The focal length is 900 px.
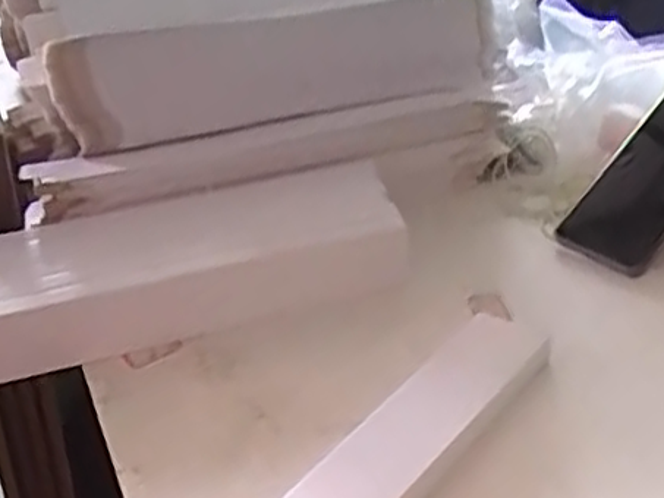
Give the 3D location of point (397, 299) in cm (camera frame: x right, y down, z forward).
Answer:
(4.5, 3.5, 62.0)

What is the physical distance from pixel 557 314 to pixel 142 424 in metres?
0.275

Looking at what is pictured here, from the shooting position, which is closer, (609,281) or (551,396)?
(551,396)

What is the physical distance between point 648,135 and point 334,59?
0.830ft

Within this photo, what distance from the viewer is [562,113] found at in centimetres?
73.6

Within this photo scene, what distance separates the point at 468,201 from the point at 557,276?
0.099 meters

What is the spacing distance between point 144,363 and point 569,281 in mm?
296

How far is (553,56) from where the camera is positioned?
0.762 meters

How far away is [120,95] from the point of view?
685 millimetres

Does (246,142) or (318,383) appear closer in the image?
(318,383)

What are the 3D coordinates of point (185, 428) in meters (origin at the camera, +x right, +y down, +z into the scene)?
(-0.085, 0.105, 0.528)

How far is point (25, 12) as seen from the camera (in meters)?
0.759

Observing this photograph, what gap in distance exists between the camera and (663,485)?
1.534 ft

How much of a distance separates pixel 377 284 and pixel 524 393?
0.139 m

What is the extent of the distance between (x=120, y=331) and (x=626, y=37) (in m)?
0.489

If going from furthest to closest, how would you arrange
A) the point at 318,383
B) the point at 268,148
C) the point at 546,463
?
the point at 268,148 > the point at 318,383 > the point at 546,463

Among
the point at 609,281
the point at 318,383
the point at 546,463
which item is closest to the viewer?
the point at 546,463

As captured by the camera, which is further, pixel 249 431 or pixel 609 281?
pixel 609 281

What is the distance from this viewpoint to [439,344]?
555 mm

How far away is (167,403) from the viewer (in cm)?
55.0

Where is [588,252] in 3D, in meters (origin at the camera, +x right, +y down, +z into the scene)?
(0.186, 0.003, 0.651)

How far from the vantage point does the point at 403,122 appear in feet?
2.301

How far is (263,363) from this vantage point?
1.870ft
